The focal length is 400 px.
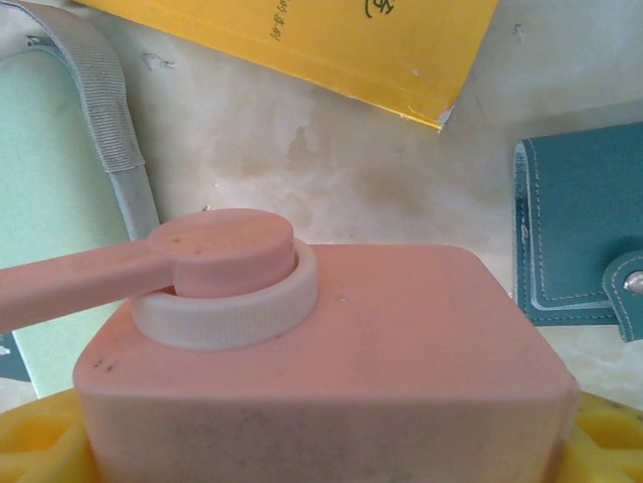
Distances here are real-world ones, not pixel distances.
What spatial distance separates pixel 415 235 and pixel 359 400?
0.434ft

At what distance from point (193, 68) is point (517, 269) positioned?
167 millimetres

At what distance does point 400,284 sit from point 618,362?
15.8 cm

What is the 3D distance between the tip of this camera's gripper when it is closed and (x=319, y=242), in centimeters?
10.1

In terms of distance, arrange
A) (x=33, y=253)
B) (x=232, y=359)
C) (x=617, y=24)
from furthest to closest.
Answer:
1. (x=33, y=253)
2. (x=617, y=24)
3. (x=232, y=359)

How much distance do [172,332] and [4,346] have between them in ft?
0.762

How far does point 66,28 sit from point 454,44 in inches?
5.89

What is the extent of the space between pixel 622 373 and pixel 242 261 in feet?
0.640

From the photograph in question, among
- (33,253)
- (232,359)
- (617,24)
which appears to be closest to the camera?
(232,359)

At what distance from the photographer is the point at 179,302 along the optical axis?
2.49 inches

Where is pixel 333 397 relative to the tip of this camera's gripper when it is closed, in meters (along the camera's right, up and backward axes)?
(0.001, 0.015, 0.039)

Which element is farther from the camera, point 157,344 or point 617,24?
point 617,24

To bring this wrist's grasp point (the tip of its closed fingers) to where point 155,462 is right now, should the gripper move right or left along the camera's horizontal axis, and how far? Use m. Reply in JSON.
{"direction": "left", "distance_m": 0.025}

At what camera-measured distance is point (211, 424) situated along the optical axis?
0.055 metres

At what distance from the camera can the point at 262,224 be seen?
3.16 inches

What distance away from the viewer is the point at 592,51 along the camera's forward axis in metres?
0.146

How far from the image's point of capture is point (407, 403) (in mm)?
53

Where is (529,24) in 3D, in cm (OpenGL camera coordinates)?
(7.8, 8.3, -14.7)

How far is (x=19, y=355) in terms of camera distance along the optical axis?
0.225 metres

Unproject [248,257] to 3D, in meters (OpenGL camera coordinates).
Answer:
(-0.012, -0.002, -0.067)

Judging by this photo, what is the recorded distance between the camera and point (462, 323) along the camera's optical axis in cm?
6.8

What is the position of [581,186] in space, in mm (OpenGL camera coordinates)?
(97, 22, -147)

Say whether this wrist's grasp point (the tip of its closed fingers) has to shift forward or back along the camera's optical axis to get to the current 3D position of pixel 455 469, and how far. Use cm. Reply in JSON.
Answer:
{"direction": "back", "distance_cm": 3.6}

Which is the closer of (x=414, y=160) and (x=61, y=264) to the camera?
(x=61, y=264)

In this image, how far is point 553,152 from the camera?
5.80 inches

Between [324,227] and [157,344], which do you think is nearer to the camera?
[157,344]

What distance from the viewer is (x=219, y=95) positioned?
0.176 meters
